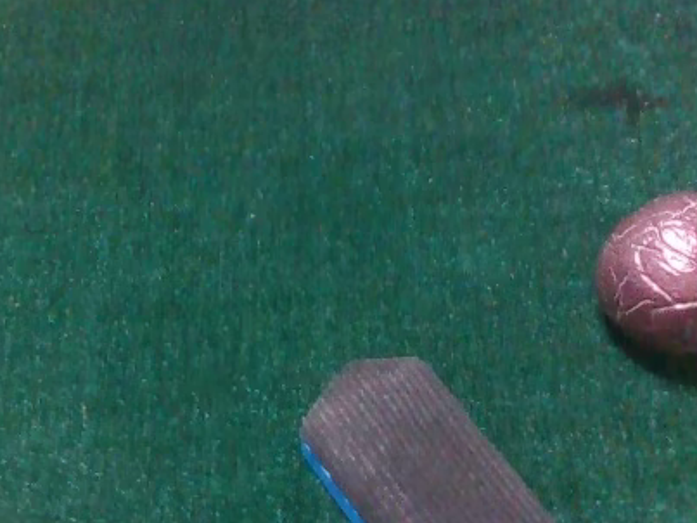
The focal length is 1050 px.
Operator: Length of the straight line joining the block @ 459,522 and point 504,314 (centimeters)?
Robot: 11.0
Operator: Depth estimate for the block @ 459,522, please. Give it in centimeters.
Robot: 34.2
Operator: farther from camera: point 218,33 or point 543,387?
Robot: point 218,33
Operator: In three-dimensional space, how far apart are point 270,6 and point 218,33 (centimeters)?
Robot: 3.2
Operator: What's the depth to point 270,6 (centimeters)?
Robot: 52.1
